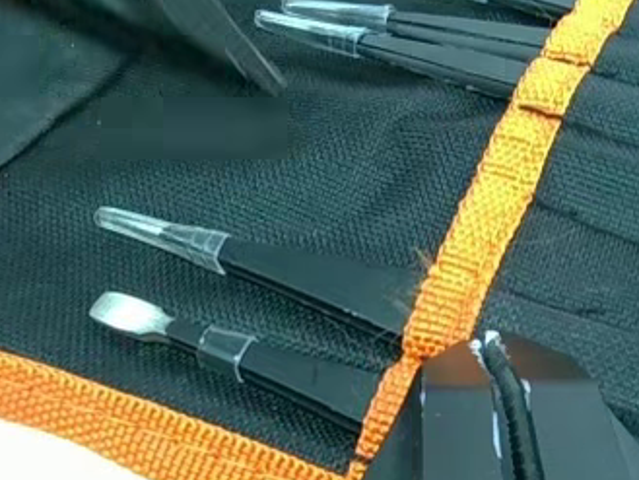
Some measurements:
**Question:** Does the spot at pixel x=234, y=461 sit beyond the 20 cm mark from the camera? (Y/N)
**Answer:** N

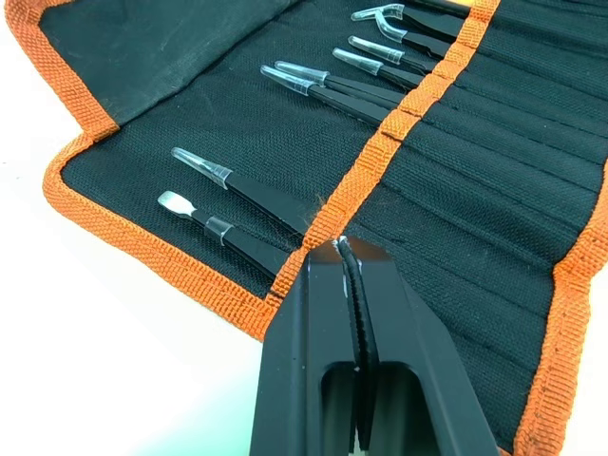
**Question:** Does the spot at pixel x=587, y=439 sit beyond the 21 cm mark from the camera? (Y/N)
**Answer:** N

